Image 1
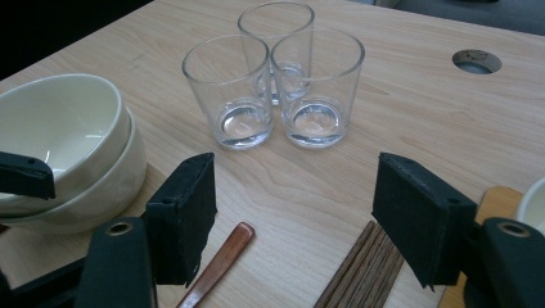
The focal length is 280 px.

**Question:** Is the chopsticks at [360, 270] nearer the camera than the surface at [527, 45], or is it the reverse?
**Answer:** Looks like the chopsticks at [360, 270].

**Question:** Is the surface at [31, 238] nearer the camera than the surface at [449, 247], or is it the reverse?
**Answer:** The surface at [449, 247] is closer.

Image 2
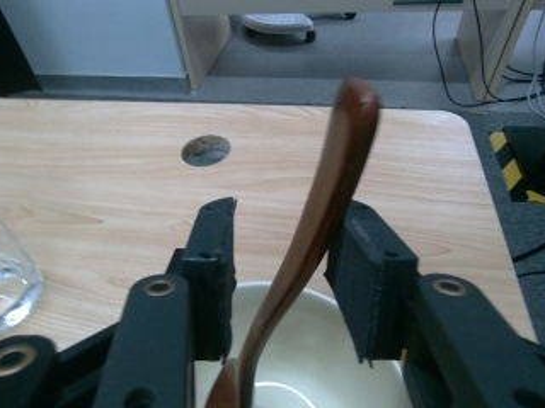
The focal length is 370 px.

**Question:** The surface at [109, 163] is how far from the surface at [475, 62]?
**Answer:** Estimated: 150.6 centimetres.

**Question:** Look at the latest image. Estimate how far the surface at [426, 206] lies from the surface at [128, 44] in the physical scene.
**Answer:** Approximately 154.0 centimetres.

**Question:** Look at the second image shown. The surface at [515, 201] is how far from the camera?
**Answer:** The surface at [515, 201] sits about 108.6 centimetres away.

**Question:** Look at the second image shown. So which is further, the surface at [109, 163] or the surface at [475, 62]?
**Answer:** It's the surface at [475, 62].

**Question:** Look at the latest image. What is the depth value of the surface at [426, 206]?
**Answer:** Approximately 29.8 centimetres.

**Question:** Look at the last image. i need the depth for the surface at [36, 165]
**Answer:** The camera is 36.7 centimetres from the surface at [36, 165].

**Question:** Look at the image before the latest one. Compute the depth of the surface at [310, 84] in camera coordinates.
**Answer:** Around 20.4 centimetres.

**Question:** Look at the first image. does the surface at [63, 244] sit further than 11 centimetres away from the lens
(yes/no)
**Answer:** Yes

